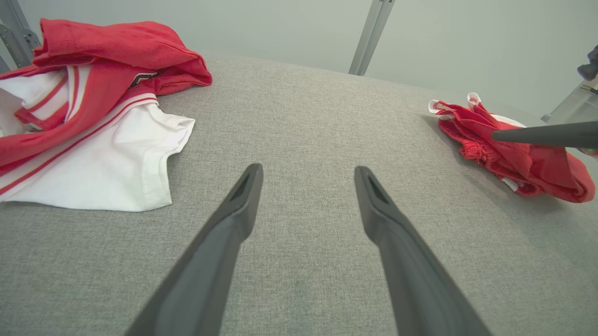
Estimate how far from the lens the red-and-white shirt at (94,117) is. Tell me briefly.
Roughly 186 mm from the viewpoint.

Estimate the distance that separates the cushion at (299,117) and the red-and-white shirt at (94,117). Tell me briefly.
approx 196 mm

Depth of the spot at (498,317) from the viewer? Answer in a sentence.
Its depth is about 174 mm.

closest to cam between the spot at (272,122) and the spot at (289,247)? Tell me briefly.
The spot at (289,247), I think.

Between the spot at (289,247) and the spot at (70,261), how far is it? Answer in a sentence.
My estimate is 144 mm.

Where along the depth axis is the cushion at (299,117), counting from the camera? Answer in a sentence.
It's 275 mm away.

